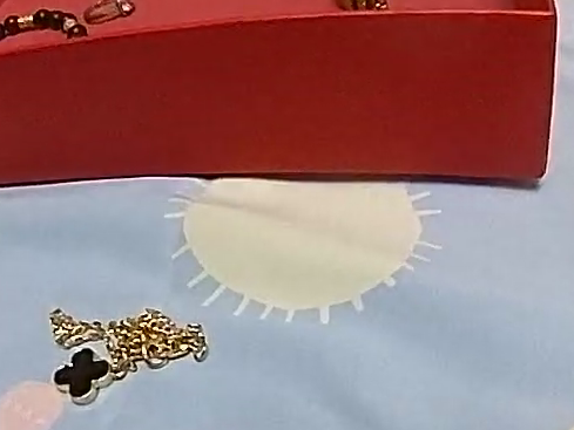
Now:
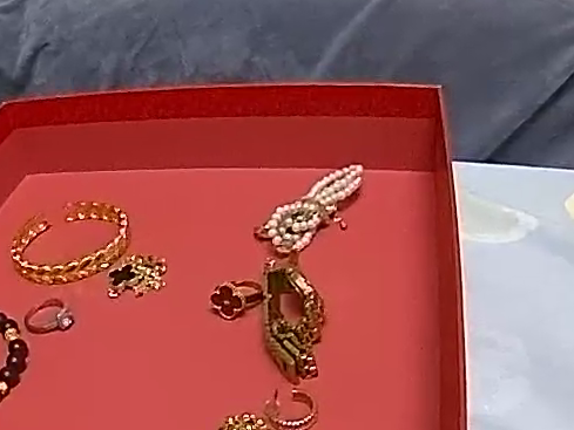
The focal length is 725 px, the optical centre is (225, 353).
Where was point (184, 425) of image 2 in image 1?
hidden
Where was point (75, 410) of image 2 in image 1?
hidden
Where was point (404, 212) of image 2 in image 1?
out of view
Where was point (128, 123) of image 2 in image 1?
out of view
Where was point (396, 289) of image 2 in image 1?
out of view
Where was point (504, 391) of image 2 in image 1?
out of view
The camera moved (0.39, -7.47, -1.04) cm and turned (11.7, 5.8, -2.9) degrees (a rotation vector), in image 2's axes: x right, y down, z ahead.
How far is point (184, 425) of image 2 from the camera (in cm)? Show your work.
Same point in image 1: hidden, so can't triangulate
Estimated depth: about 25.7 cm
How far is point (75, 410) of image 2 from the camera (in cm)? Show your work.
Same point in image 1: hidden, so can't triangulate
Estimated depth: about 26.9 cm
